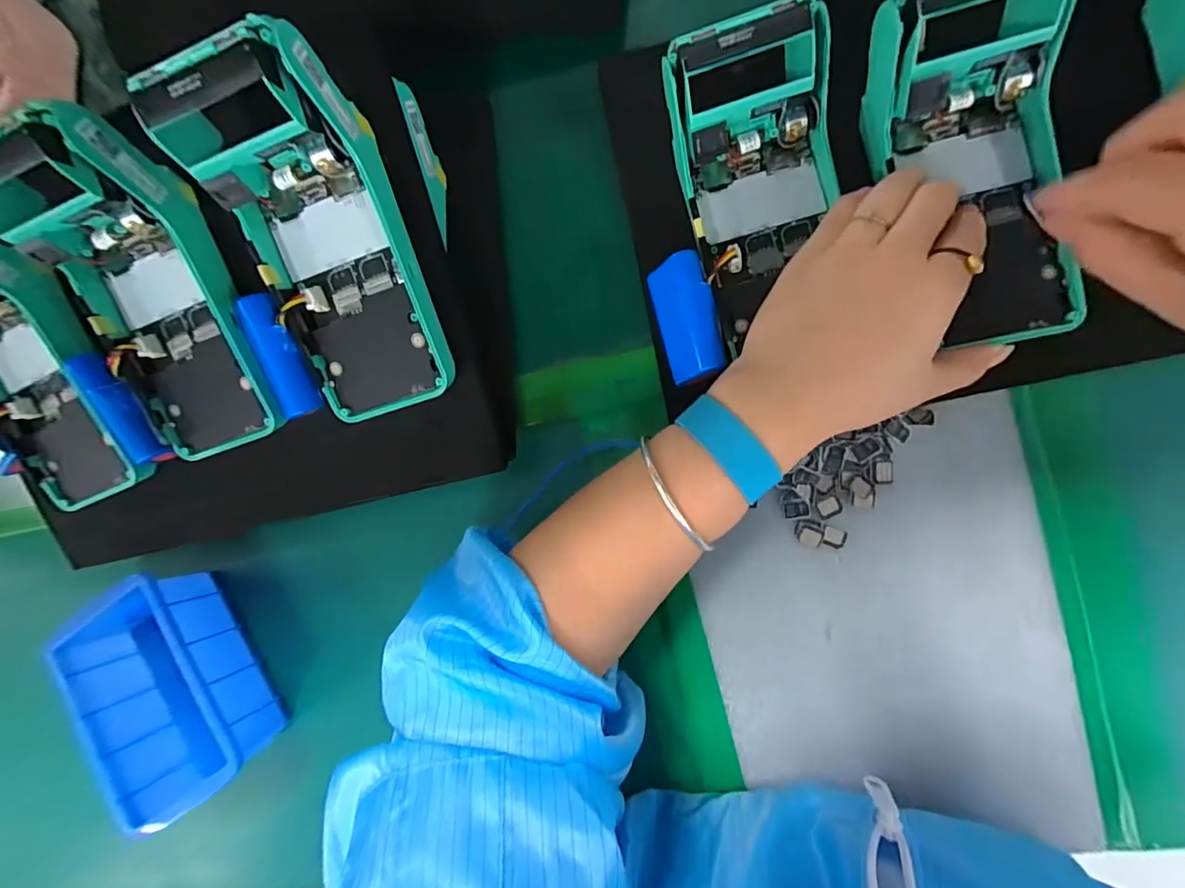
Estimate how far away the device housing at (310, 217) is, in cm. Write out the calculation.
Edge pixels: (202, 40), (440, 397)
Actual size: about 22.1 cm
Size in pixels = sqrt((440 - 202)^2 + (397 - 40)^2) = 429 px
Focal length: about 500 px
Depth = focal length * actual size / size in pixels = 500 * 22.1 / 429 = 25.8 cm
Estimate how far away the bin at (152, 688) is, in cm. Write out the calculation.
Edge pixels: (107, 593), (215, 794)
Actual size: about 15.2 cm
Size in pixels = sqrt((215 - 107)^2 + (794 - 593)^2) = 228 px
Depth = focal length * actual size / size in pixels = 500 * 15.2 / 228 = 33.3 cm
